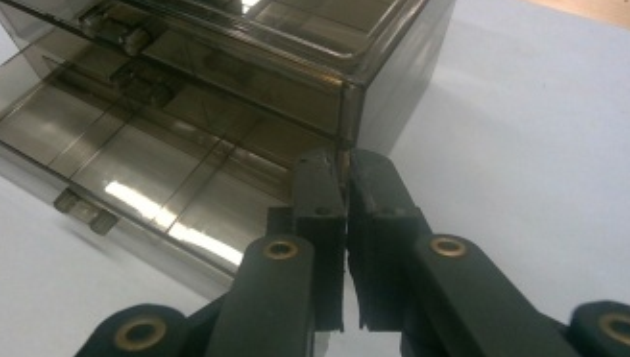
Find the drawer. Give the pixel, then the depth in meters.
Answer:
(133, 164), 0.242 meters

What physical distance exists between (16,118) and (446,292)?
292mm

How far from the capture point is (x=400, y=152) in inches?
9.92

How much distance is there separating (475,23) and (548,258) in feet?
0.63

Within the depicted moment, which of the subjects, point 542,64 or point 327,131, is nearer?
point 327,131

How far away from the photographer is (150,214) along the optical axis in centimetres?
22.4

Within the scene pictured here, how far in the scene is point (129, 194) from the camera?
230 millimetres

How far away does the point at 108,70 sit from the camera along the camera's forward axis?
227 mm

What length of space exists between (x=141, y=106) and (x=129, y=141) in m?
0.02

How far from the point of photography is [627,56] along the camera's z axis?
30.6cm

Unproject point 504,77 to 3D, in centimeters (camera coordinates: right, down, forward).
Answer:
(13.0, -6.9, 29.1)

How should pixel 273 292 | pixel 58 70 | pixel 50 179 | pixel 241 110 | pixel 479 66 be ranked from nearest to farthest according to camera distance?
1. pixel 273 292
2. pixel 241 110
3. pixel 50 179
4. pixel 58 70
5. pixel 479 66

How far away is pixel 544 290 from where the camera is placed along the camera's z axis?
0.21 m

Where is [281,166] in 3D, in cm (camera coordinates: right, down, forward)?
(-1.9, -0.7, 23.3)

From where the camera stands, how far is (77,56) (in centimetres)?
23.2

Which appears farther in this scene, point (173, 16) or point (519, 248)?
point (519, 248)

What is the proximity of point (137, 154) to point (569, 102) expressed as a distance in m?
0.28

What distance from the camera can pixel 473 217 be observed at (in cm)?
22.8
